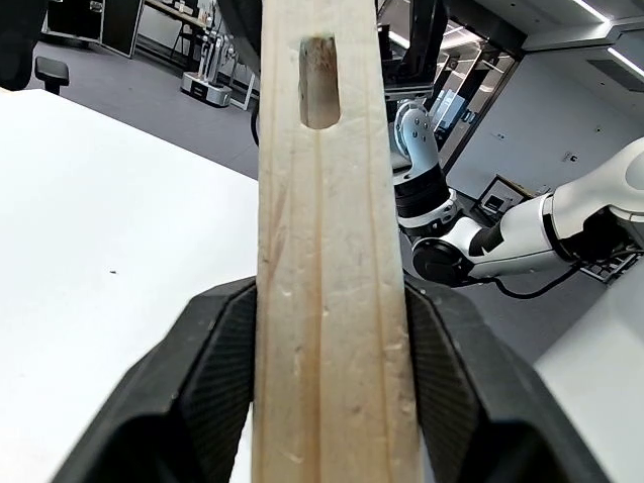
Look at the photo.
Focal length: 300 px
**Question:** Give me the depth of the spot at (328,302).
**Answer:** 7.8cm.

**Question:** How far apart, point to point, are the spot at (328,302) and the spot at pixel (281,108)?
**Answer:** About 6.1cm apart.

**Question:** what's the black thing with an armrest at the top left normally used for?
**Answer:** it's a chair, so it's normally used for sitting on.

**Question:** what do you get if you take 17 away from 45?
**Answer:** 45 minus 17 is 28.

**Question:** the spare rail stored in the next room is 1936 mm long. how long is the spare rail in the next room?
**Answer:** the spare rail is 1936 mm long.

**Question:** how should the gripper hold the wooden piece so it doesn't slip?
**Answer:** squeeze it firmly by both sides

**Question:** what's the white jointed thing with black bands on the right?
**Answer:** it's a robot arm.

